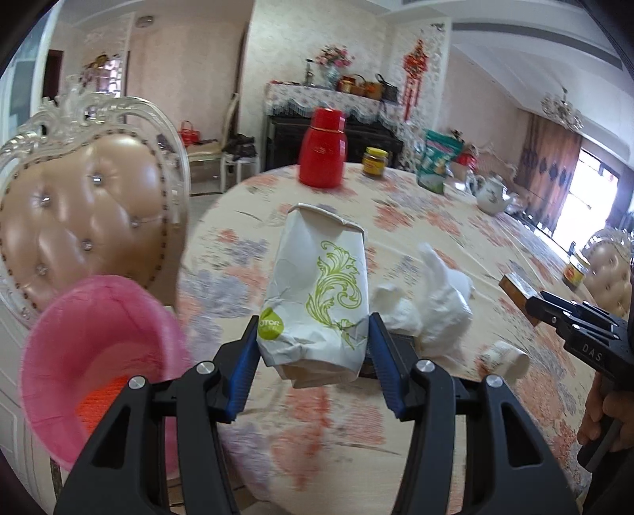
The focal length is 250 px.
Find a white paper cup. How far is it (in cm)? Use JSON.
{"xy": [313, 317], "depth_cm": 11.0}
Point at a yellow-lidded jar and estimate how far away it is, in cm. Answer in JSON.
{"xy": [375, 158], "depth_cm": 83.4}
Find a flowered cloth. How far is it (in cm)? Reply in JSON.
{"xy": [327, 449], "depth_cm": 17.0}
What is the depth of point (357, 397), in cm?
21.9
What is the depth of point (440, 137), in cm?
80.7
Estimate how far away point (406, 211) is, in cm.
65.1
